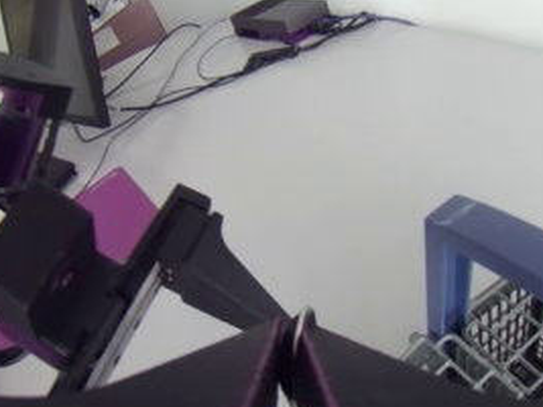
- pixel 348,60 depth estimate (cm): 75.2
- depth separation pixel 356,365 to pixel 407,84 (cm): 55.7
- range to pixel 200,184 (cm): 61.6
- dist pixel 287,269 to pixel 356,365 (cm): 37.5
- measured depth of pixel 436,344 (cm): 18.9
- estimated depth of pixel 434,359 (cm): 18.8
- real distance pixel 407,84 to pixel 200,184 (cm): 32.3
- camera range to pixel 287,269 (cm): 44.3
